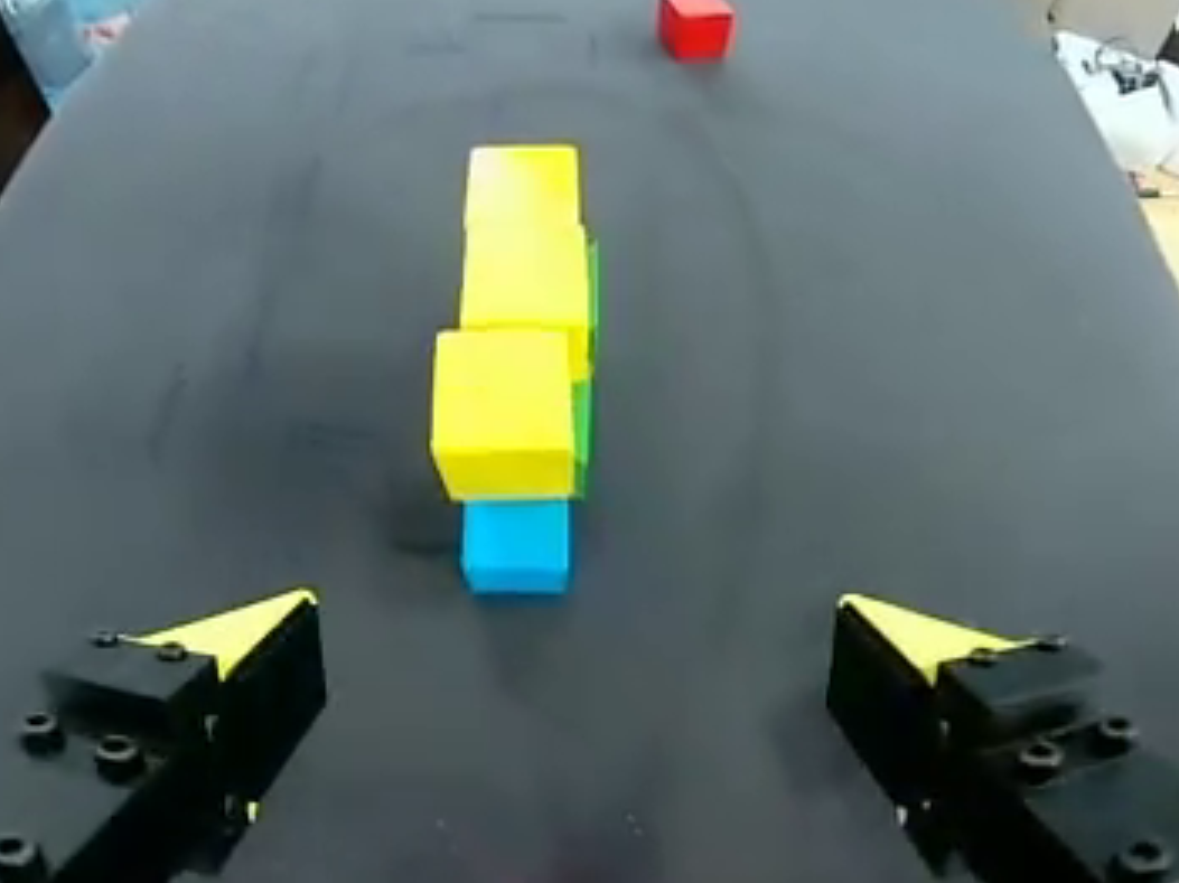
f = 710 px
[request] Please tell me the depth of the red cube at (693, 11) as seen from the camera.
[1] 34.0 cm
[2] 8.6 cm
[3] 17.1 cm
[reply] [1]
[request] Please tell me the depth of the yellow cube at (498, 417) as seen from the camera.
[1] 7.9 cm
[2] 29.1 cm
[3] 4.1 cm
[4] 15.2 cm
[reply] [4]
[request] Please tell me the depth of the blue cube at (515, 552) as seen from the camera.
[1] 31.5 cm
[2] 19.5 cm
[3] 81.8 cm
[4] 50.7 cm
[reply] [2]
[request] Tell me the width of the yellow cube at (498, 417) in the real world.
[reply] 3.0 cm.
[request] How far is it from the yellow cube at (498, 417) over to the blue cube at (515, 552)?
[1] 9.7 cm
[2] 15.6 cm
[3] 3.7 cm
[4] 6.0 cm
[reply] [4]
